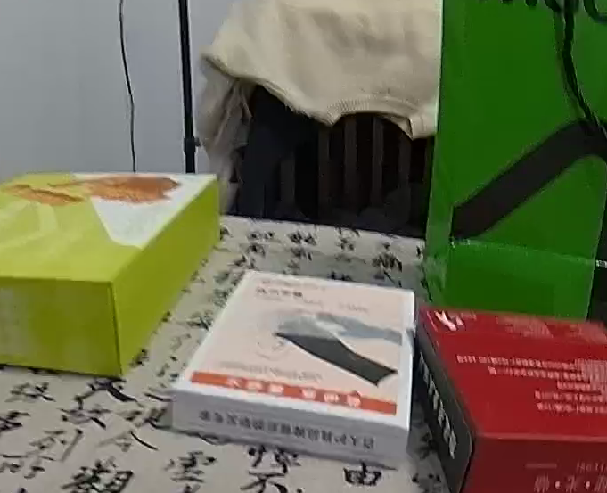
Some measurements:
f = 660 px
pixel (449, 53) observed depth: 36 cm
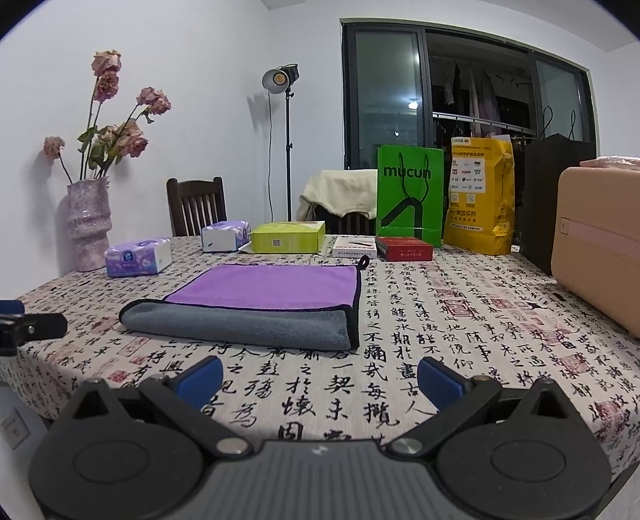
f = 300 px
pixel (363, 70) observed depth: 185 cm
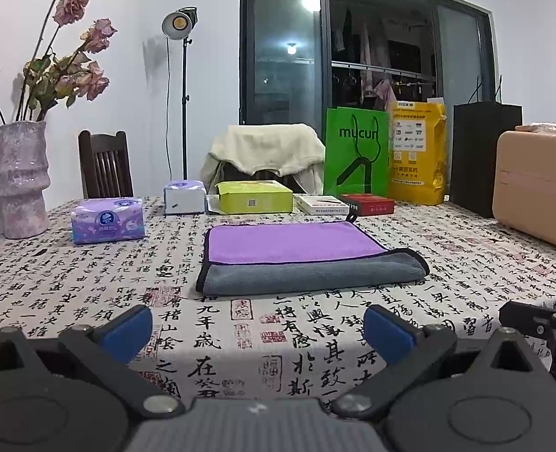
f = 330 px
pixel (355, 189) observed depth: 92 cm
